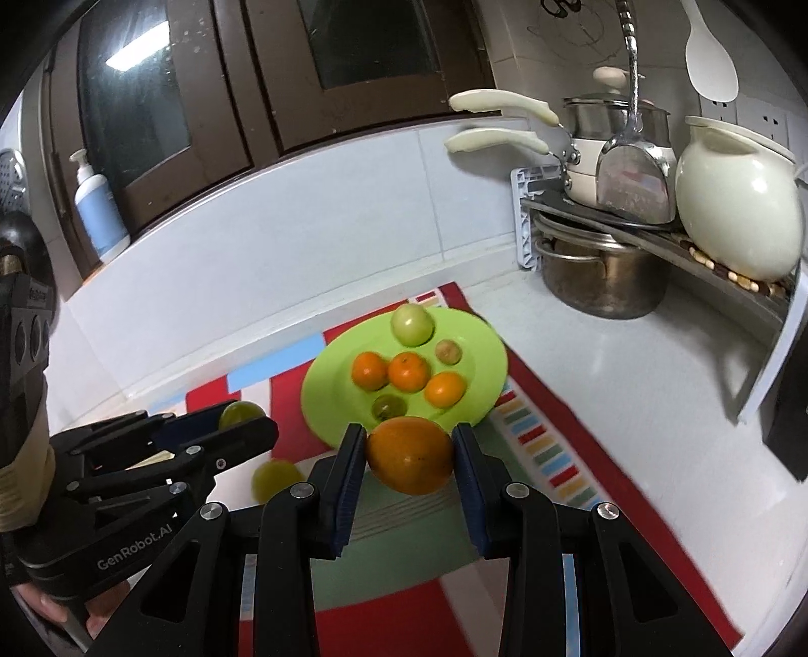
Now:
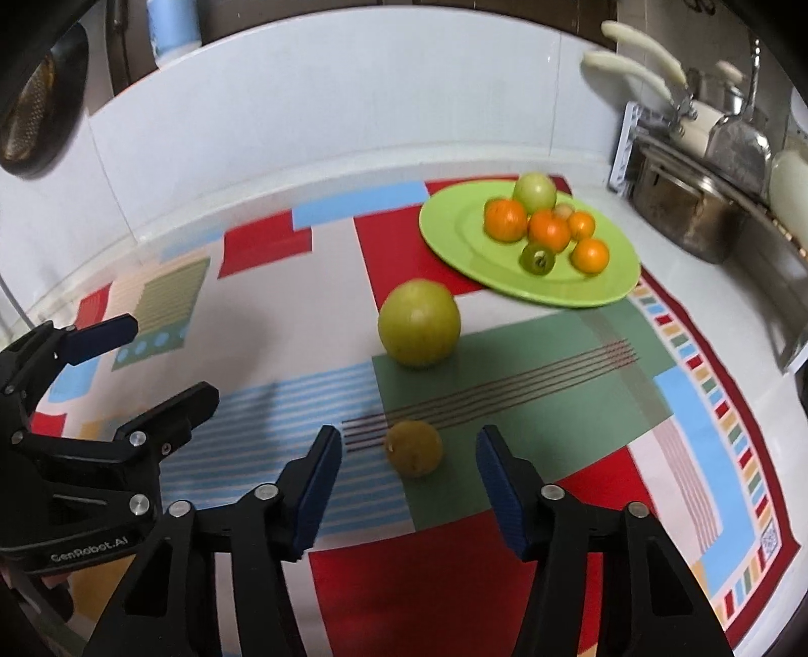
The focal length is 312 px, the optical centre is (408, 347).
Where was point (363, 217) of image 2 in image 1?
[277, 376]
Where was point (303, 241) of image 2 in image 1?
hidden
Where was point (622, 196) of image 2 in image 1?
[535, 272]
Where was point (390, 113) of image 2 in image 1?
[281, 278]
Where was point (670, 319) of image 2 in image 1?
[543, 430]
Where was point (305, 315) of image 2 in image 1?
[231, 471]
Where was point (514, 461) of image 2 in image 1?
on the gripper
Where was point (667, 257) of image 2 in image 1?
[572, 338]
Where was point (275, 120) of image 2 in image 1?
[197, 303]
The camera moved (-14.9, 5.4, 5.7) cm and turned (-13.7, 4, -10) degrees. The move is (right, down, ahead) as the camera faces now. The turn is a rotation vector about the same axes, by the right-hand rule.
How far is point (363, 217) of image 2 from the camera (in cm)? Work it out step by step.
Match in image 1: (277, 376)
Lens distortion: too large to triangulate
Depth by eye ~ 31.4 cm
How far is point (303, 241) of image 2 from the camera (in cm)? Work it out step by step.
Match in image 1: hidden, so can't triangulate
Depth by eye ~ 29.3 cm
